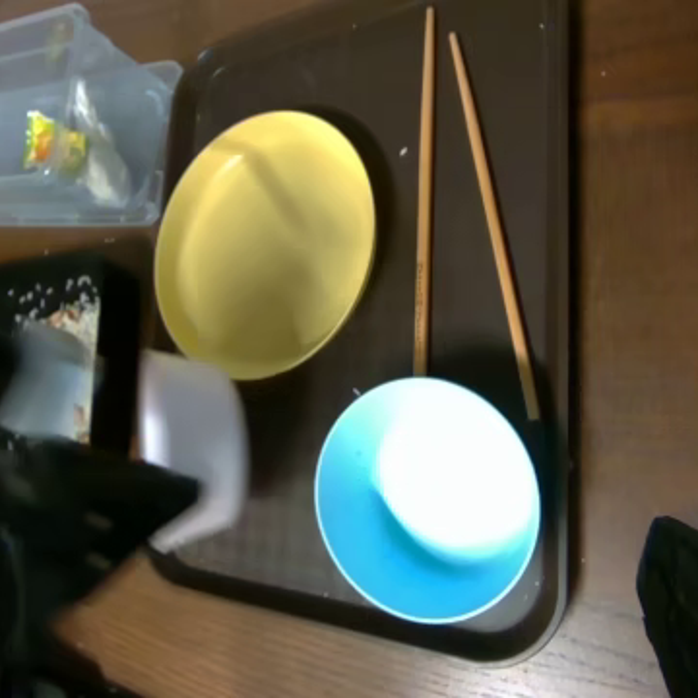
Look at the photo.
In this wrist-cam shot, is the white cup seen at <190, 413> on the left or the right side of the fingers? Left, I think.
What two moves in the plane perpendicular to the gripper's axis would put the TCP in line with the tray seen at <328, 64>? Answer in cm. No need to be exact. The in-plane displacement from the gripper axis to the tray seen at <328, 64> amounts to 1 cm to the right and 7 cm up.
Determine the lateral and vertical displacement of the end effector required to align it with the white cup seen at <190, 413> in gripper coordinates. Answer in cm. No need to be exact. Move the gripper 7 cm to the left and 11 cm down.
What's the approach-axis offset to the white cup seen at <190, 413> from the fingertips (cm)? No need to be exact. 23 cm in the pointing direction.
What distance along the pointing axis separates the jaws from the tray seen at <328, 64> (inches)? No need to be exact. Roughly 16 in.
